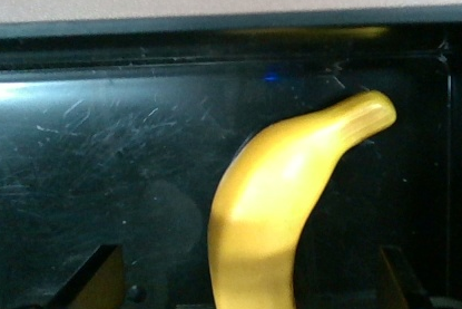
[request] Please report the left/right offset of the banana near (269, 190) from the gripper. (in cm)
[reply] Right by 0.7 centimeters
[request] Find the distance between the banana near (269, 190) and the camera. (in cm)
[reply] 16.6 centimeters
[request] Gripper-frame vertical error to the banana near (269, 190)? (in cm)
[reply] Up by 3.0 centimeters
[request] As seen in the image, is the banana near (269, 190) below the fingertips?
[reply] No
